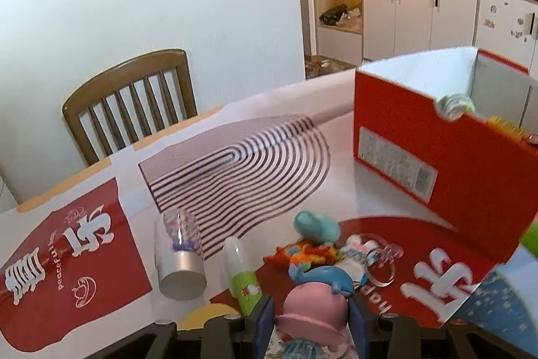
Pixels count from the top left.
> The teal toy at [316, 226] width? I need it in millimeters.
23mm.
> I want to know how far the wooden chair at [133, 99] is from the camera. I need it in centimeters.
88.4cm.
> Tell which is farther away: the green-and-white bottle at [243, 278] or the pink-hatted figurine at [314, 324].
The green-and-white bottle.
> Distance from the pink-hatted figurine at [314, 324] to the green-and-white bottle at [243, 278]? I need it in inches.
4.2in.
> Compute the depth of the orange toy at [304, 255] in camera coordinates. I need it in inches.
9.1in.
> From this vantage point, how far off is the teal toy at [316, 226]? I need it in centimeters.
24.5cm.
